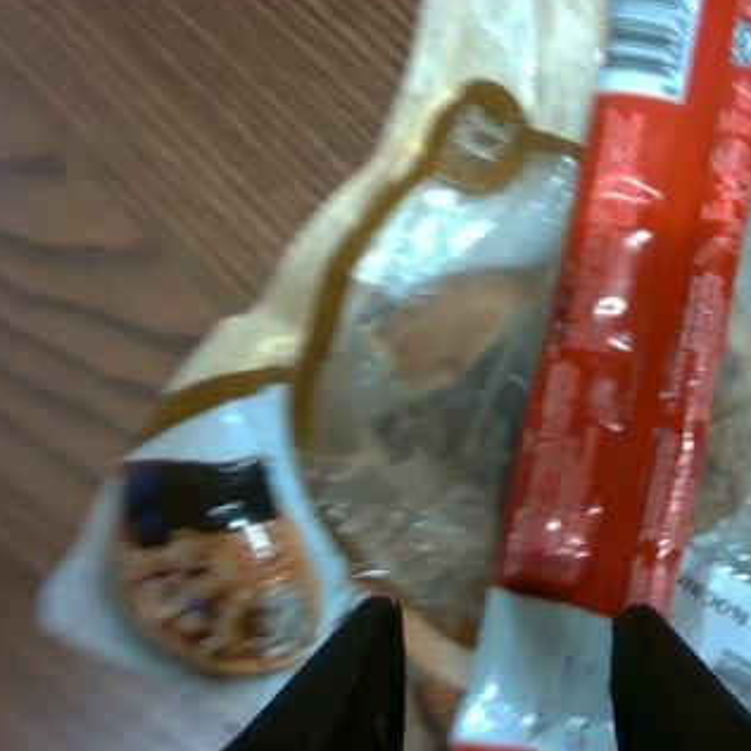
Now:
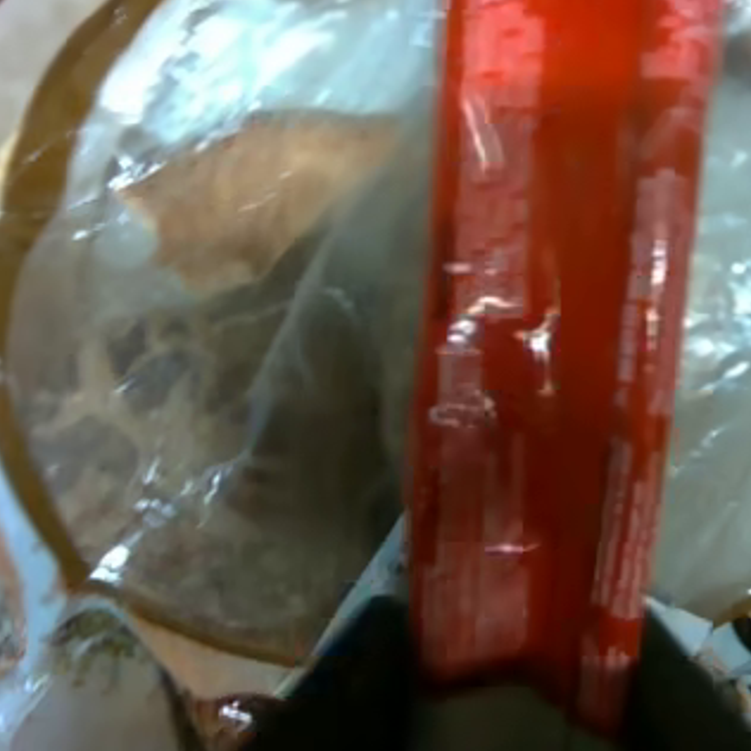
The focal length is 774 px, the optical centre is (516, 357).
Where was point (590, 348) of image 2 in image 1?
[656, 371]
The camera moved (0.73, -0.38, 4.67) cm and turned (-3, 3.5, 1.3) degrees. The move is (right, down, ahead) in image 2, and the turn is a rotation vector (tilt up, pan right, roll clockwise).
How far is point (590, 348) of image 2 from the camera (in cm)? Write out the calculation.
Same point in image 1: (656, 371)
Lens distortion: small
Corrected for the turn = (656, 371) rotated by (3, -3.5, -1.3) degrees = (608, 328)
Parallax in y = 328 - 348 = -20 px
Pixels from centre = 328 - 357 = -29 px
Depth = (focal length * move down - pixels from centre * move ahead) / parallax = (774 * (-0.38) - (-29) * 4.67) / (-20) = (-294.12 - (-135.43)) / (-20) = -158.69 / (-20) = 7.9 cm
